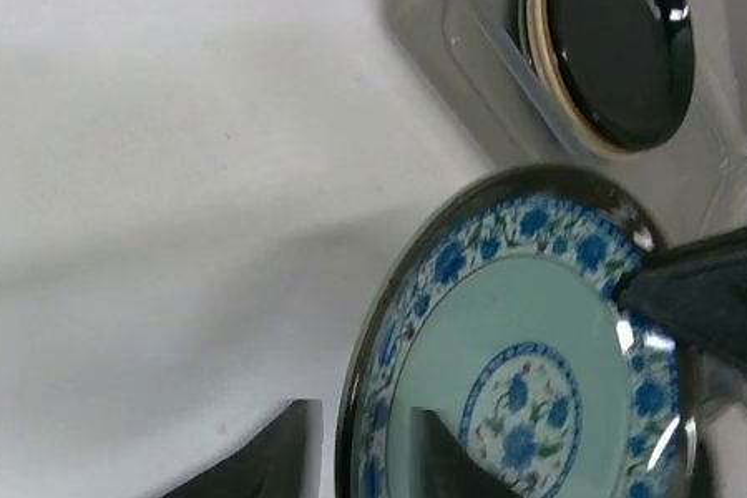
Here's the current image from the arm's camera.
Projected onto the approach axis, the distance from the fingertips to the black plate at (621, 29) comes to 34.5 centimeters.
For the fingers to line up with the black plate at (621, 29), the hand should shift 15.5 centimeters right.
